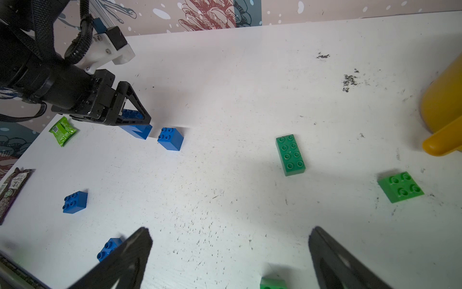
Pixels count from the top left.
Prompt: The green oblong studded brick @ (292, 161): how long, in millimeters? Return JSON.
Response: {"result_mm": 66}

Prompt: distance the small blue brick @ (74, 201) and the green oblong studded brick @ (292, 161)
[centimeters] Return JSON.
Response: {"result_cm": 43.3}

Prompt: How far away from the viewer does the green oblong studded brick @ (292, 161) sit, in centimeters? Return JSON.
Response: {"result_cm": 27.2}

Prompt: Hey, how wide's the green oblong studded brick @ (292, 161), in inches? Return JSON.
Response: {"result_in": 1.3}

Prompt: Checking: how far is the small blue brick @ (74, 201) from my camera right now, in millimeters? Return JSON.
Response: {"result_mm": 329}

